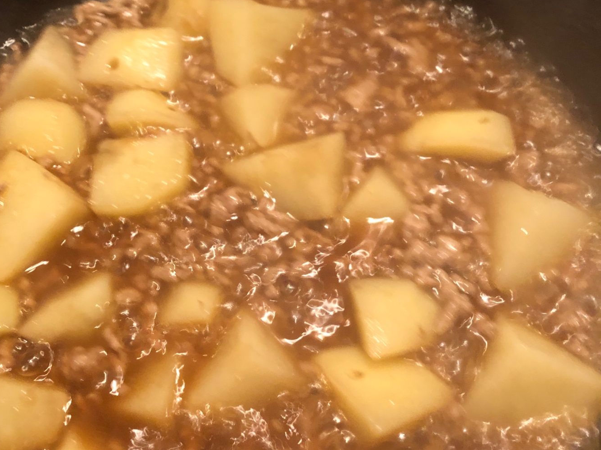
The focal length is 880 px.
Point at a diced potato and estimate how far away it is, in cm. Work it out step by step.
Pixel: (380, 391)
Endpoints: (319, 368), (443, 405)
Size in the image = sqrt((443 - 319)**2 + (405 - 368)**2) = 129 px
Real size ~ 4.2 cm
Distance from the camera = focal length * real size / size in the image = 880 * 4.2 / 129 = 28.7 cm
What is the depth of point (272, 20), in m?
0.369
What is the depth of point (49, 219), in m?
0.312
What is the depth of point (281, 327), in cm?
29.9
